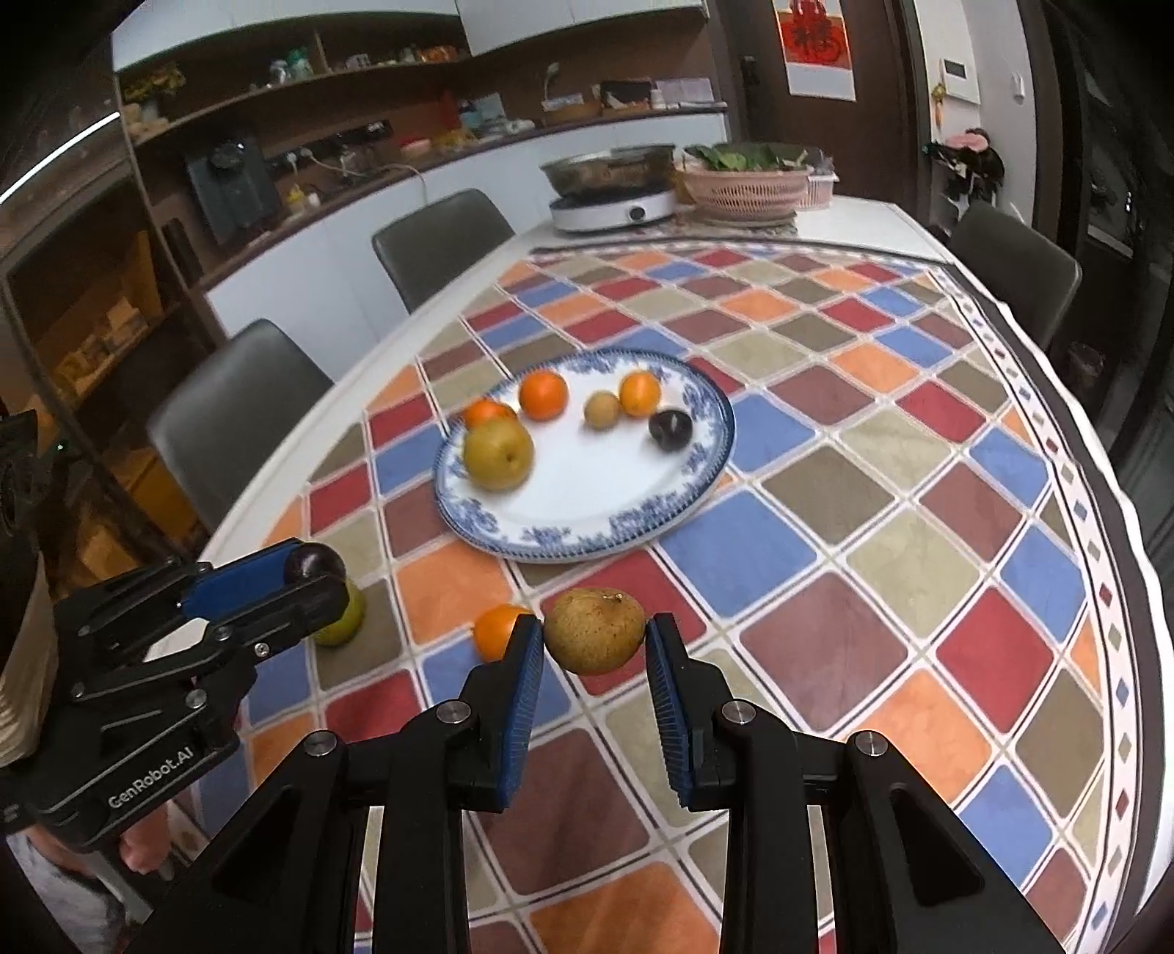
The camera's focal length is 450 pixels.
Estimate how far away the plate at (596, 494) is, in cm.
31.3
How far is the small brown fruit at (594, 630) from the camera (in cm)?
12.0
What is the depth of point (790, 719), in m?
0.18
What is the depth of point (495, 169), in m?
1.40
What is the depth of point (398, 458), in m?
0.37
